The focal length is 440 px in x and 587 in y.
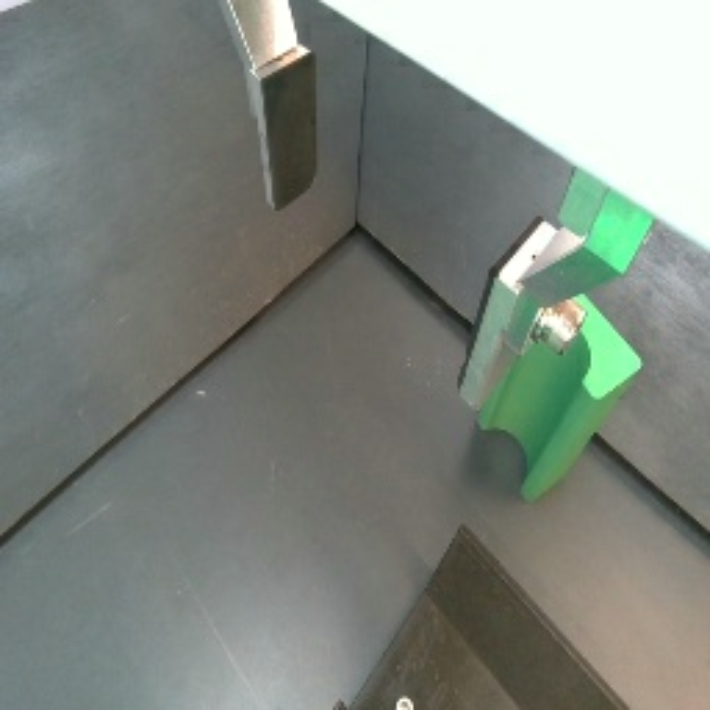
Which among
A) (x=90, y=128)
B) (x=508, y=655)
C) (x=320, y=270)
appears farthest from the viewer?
(x=320, y=270)

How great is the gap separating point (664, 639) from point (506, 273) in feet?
0.83

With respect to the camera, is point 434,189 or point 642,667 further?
point 434,189

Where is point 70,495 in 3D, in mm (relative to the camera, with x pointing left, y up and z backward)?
(192, -71, -298)

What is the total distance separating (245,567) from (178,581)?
42 millimetres

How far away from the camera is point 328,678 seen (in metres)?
0.25

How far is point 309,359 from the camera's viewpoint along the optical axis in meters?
0.35

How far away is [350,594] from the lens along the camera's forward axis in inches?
10.59

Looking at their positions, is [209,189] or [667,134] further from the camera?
[209,189]

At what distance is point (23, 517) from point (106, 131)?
0.668 ft

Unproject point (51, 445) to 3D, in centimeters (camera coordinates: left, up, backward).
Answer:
(19.9, -4.4, -29.0)

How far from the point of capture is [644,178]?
0.211 feet

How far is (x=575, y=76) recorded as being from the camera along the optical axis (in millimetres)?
66

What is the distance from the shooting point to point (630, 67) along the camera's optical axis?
0.06 m

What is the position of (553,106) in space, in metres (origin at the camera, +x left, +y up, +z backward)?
(-0.033, 0.030, -0.069)

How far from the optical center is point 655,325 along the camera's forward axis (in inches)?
11.40

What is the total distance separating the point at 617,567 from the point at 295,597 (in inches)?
8.08

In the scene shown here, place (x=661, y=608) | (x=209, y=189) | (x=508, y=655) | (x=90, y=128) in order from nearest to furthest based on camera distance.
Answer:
(x=508, y=655), (x=661, y=608), (x=90, y=128), (x=209, y=189)

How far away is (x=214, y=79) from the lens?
335 millimetres

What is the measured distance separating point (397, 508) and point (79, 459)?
0.727 feet

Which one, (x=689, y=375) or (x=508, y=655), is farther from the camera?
(x=689, y=375)

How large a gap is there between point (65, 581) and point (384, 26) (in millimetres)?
307

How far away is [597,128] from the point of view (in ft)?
0.22
